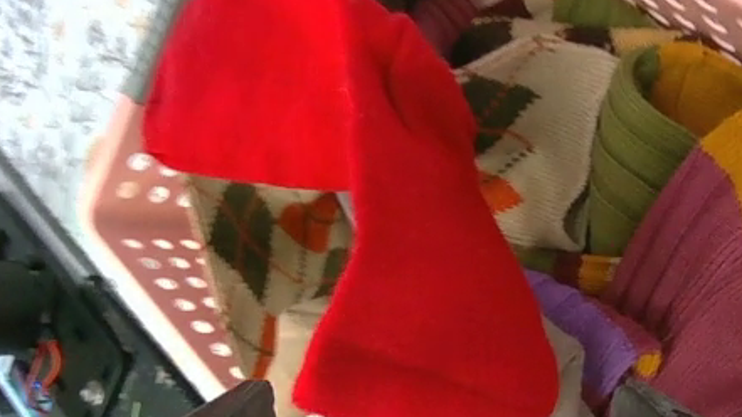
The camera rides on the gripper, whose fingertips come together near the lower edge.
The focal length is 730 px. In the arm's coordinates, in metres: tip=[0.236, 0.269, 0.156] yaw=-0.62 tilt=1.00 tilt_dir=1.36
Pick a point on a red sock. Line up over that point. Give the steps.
Red sock: pixel (307, 98)
Going straight down, the gripper lands at: (556, 377)
Gap right in the picture ≈ -0.082 m
Gap up in the picture ≈ 0.088 m
Picture right, in the arm's axes = (cos(yaw), sin(yaw)) = (cos(-0.62), sin(-0.62)) = (0.814, -0.581)
Picture up, in the arm's axes = (-sin(yaw), cos(yaw)) = (0.581, 0.814)
Move = gap right · picture right + gap up · picture up = -0.082 · (0.814, -0.581) + 0.088 · (0.581, 0.814) = (-0.016, 0.119) m
New position = tip + move = (0.236, 0.269) + (-0.016, 0.119) = (0.220, 0.388) m
Length of the move = √((-0.016)² + 0.119²) = 0.120 m
Already lined up (within 0.02 m)? 0.120 ≥ 0.02, so no
